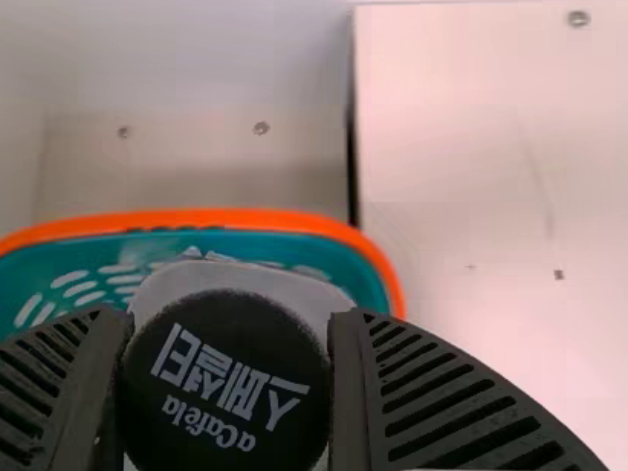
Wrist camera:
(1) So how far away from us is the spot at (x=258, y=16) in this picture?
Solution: It's roughly 48.6 cm from the lens.
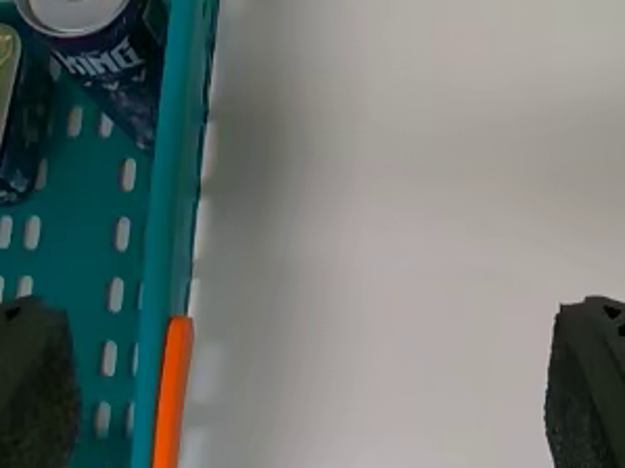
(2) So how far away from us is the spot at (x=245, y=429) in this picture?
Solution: It's roughly 32.2 cm from the lens.
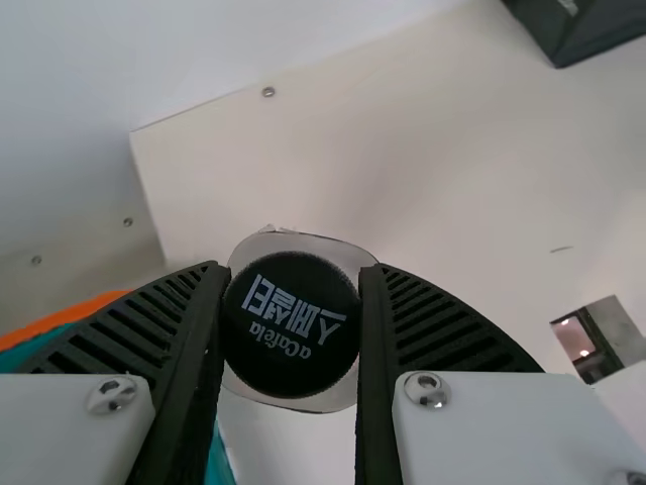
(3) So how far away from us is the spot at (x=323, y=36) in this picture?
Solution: It's roughly 44.5 cm from the lens.
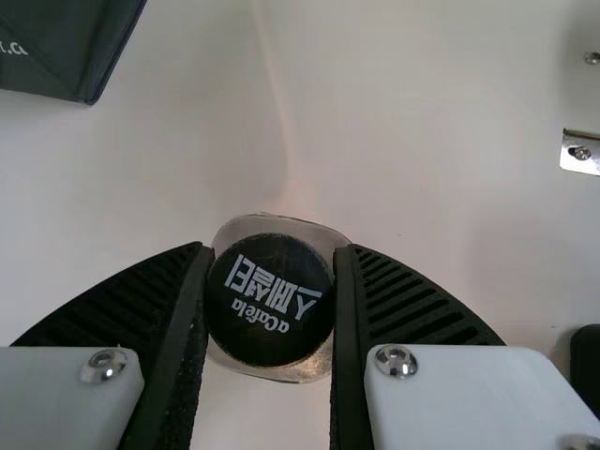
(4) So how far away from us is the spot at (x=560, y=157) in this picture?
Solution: It's roughly 30.4 cm from the lens.
